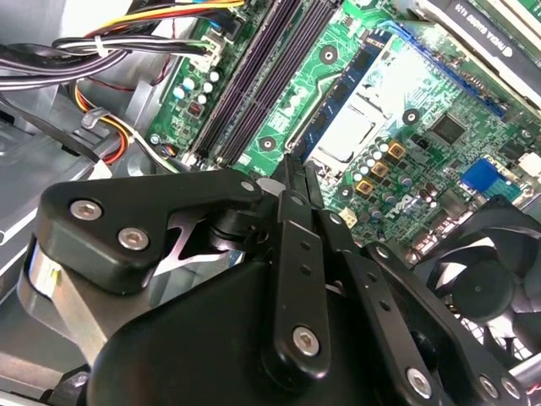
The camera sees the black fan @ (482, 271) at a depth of 19.7 cm.
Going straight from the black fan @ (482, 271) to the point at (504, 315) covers 2.8 cm.
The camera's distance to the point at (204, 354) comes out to 6.1 cm.
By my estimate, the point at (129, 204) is 8.1 cm from the camera.
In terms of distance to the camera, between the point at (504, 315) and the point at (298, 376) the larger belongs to the point at (504, 315).
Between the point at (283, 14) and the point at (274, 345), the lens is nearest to the point at (274, 345).
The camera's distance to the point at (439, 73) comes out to 22.6 cm.
